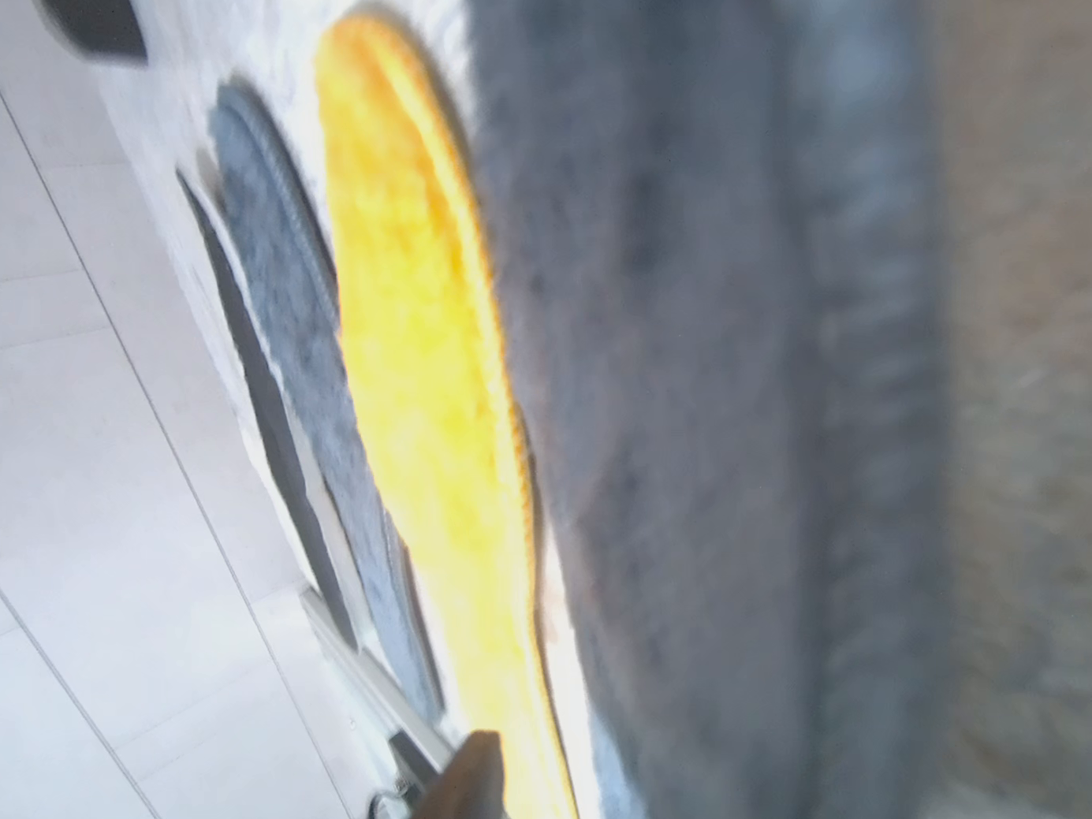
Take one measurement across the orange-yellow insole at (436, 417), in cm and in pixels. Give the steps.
True span ≈ 26.0 cm
Edges: (360, 16), (512, 818)
Span in the image = √((512 − 360)² + (818 − 16)²) = 816 px
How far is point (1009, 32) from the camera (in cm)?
4.2
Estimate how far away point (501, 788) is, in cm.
8.9
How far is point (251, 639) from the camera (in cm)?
50.8
